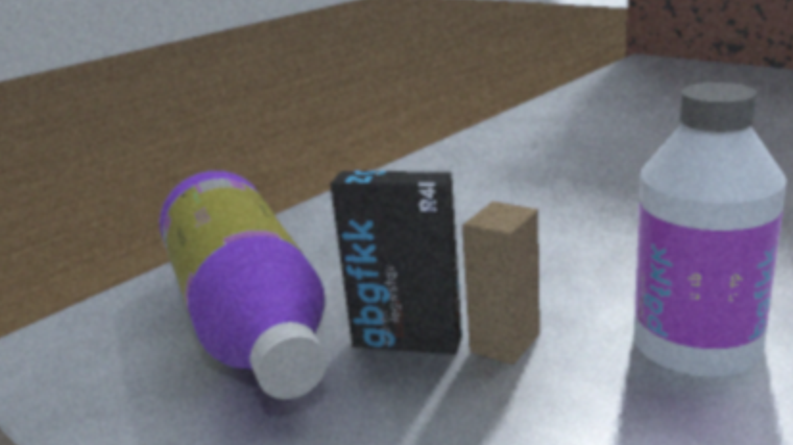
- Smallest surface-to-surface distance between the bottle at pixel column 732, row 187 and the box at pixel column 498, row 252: 4.6 cm
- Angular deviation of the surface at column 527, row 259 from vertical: 0°
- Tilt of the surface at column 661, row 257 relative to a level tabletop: 90°
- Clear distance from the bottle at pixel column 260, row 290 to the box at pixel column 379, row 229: 1.0 cm
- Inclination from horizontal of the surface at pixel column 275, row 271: 33°
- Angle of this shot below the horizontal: 25°
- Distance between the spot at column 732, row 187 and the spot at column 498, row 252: 10.3 cm
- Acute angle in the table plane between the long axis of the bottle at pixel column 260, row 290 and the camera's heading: 21°
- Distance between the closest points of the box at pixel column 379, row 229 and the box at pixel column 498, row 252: 0.6 cm
